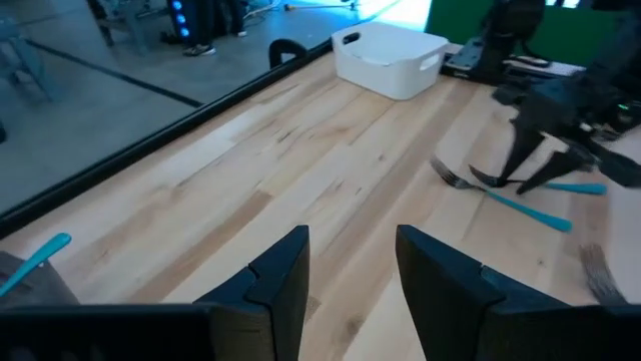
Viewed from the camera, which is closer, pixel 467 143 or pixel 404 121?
pixel 467 143

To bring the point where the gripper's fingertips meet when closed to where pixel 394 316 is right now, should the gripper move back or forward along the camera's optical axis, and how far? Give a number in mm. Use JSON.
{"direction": "forward", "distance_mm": 195}

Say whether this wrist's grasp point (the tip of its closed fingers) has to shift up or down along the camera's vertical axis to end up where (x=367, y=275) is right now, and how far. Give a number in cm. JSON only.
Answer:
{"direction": "down", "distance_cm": 7.6}

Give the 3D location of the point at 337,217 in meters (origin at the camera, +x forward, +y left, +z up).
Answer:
(0.399, -0.016, -0.041)

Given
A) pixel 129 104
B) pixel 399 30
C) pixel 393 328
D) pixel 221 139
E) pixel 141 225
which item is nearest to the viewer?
pixel 393 328

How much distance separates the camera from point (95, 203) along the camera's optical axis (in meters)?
0.426

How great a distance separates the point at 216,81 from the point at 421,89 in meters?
2.370

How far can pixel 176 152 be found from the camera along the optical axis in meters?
0.505

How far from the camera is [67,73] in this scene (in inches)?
112.11

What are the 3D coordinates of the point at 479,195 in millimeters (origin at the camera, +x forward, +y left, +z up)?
(422, -203, -15)

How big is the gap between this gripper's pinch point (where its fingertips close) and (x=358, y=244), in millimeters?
265

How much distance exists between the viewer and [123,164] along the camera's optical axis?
479 millimetres

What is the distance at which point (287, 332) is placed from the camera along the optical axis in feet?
0.238

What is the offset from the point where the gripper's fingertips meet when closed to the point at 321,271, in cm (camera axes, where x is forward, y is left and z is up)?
(23.4, 1.3, -7.3)

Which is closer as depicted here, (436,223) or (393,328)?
(393,328)

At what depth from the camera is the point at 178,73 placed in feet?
9.116

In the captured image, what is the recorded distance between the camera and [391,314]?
0.306m

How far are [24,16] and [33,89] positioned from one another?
1964mm

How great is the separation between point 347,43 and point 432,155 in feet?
1.159

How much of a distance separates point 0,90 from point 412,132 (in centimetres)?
347.2

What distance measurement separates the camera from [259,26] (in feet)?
12.044

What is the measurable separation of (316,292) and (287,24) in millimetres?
3903

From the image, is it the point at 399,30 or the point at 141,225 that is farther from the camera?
the point at 399,30

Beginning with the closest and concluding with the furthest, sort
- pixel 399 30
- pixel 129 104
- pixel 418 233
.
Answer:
1. pixel 418 233
2. pixel 399 30
3. pixel 129 104

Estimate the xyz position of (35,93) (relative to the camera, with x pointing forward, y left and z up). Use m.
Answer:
(2.574, 2.311, 0.721)

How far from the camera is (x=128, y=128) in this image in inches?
84.83

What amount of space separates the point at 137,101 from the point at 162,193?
2398 mm
